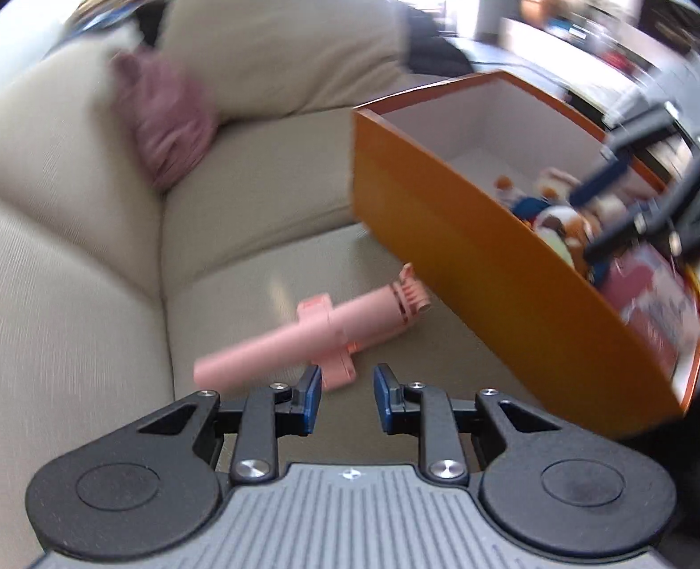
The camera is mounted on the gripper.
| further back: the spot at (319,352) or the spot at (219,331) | The spot at (219,331) |
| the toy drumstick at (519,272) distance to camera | Not in frame |
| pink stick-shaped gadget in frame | Yes |
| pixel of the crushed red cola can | Not in frame |
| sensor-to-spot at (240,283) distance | 297mm |
